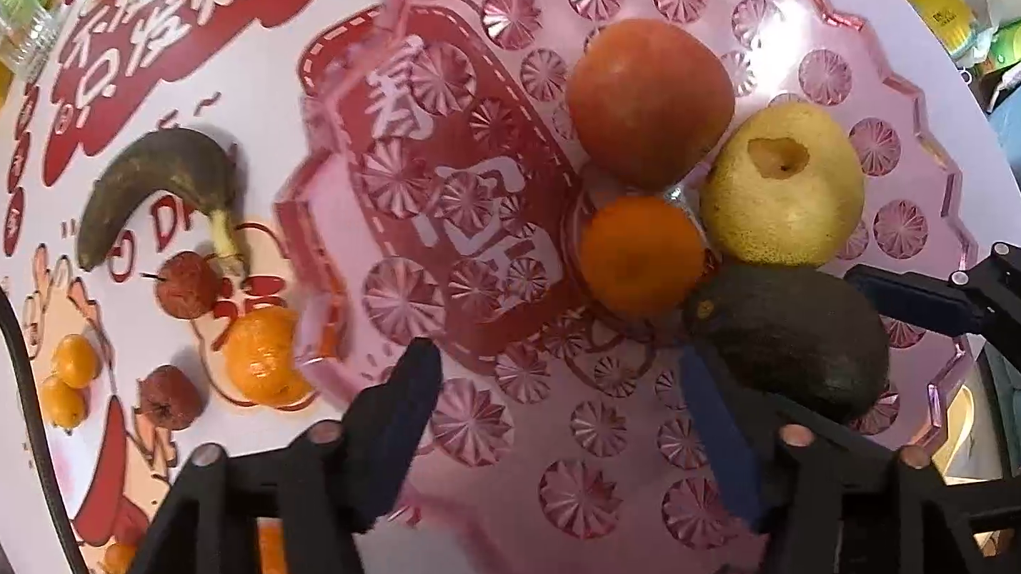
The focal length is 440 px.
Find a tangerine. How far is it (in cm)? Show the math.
Position in the image: (639, 251)
Edges: (588, 284), (695, 226)
Span in pixels = sqrt((695 - 588)**2 + (284 - 226)**2) = 122 px
True span ~ 4.2 cm
Distance = focal length * true span / span in pixels = 440 * 4.2 / 122 = 15.1 cm
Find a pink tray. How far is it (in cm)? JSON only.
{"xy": [436, 206], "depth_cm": 15.8}
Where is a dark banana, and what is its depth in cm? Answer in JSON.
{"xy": [202, 180], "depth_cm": 15.4}
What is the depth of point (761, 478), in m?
0.064
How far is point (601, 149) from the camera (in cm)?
15.3
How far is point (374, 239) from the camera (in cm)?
12.9
